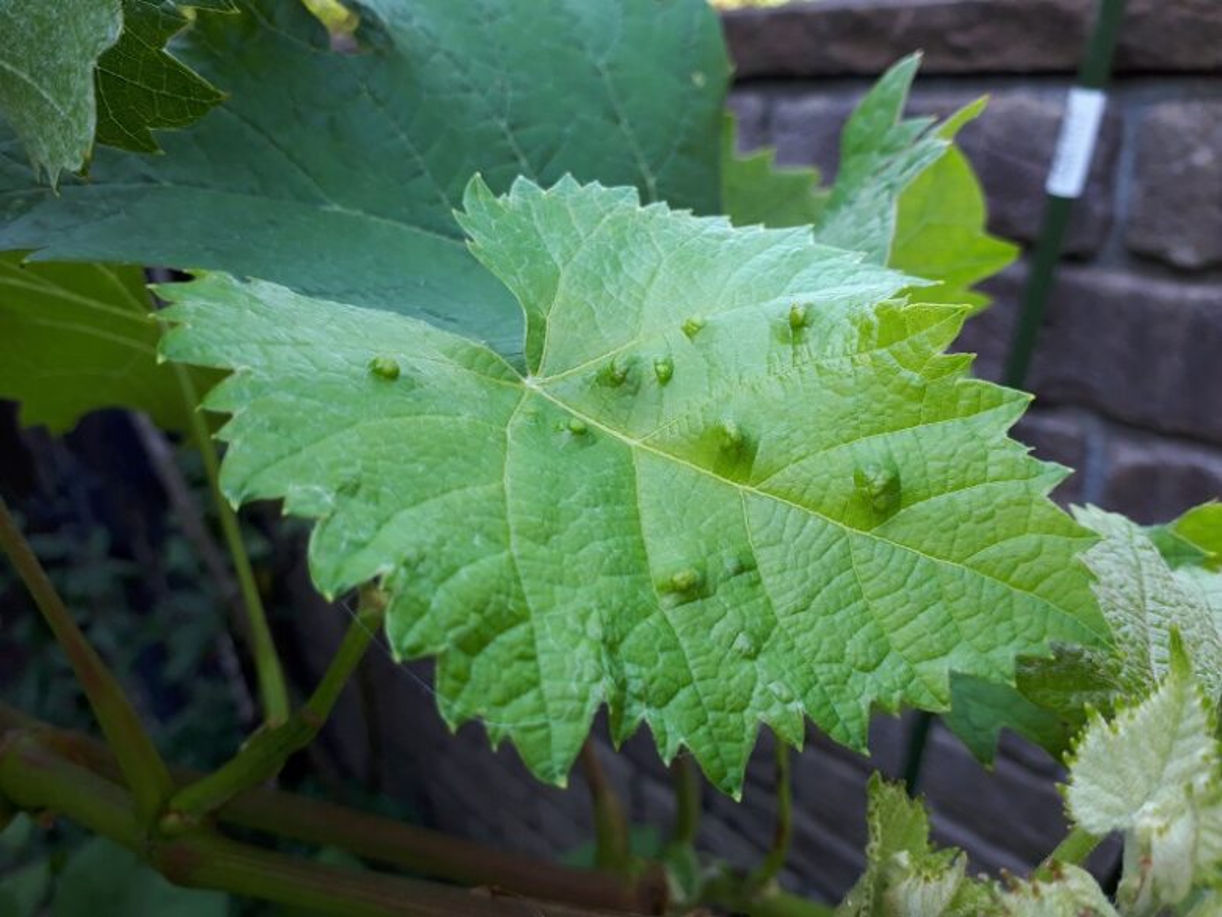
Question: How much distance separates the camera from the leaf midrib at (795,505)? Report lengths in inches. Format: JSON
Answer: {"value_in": 10.1}

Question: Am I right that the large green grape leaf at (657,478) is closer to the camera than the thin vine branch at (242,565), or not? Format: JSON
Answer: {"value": true}

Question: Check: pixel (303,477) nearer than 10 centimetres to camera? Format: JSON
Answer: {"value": false}

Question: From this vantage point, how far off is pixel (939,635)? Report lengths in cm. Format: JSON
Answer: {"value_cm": 24.9}

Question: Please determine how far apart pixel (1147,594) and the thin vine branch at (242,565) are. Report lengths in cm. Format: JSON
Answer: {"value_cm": 17.6}

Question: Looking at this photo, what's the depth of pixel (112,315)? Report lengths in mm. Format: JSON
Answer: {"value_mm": 339}

